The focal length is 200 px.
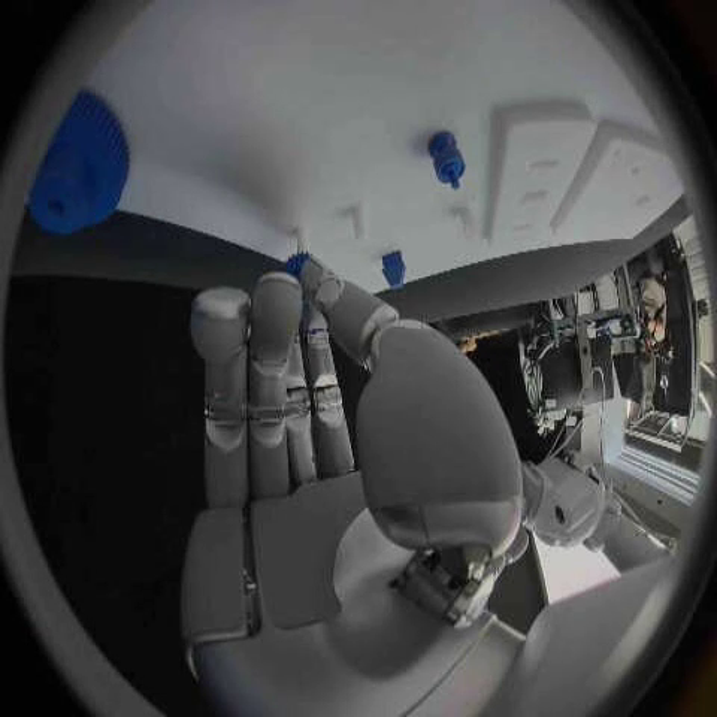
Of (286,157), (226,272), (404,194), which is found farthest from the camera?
(226,272)

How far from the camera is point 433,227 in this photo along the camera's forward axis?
0.436ft

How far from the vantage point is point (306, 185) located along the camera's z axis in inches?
3.46

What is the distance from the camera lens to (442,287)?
11.57 inches

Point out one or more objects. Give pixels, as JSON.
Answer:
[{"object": "blue gear", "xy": [75, 166]}]

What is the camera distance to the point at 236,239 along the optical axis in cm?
11.3

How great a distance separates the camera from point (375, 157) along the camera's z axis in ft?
0.25

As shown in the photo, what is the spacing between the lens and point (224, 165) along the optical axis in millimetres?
63

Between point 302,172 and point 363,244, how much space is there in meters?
0.08

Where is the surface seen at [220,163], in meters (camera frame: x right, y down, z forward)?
(-0.058, -0.068, 0.061)

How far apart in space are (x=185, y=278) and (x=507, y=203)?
26.1cm

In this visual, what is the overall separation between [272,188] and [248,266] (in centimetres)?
9.3

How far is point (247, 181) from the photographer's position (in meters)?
0.07

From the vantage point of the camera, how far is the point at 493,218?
0.354 ft

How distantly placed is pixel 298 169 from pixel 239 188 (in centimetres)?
3.1

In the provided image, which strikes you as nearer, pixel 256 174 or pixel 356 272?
pixel 256 174

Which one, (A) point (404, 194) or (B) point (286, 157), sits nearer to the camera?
(B) point (286, 157)

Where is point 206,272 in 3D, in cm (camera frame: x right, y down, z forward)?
(-13.3, -6.2, 14.9)
